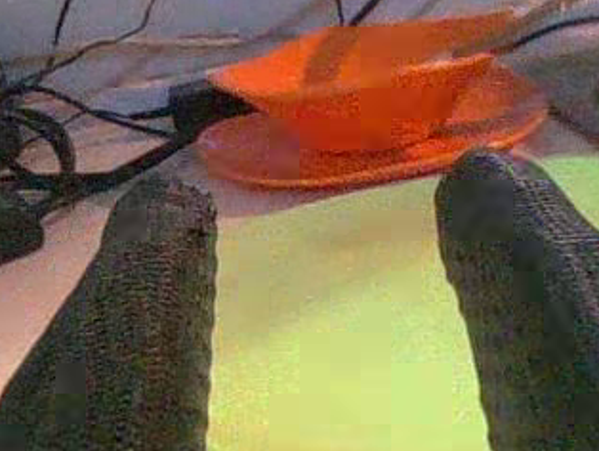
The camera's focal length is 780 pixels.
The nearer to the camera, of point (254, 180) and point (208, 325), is point (208, 325).
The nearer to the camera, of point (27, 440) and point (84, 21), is point (27, 440).
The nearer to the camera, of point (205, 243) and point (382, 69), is point (205, 243).
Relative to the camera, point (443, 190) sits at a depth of 0.104 m.
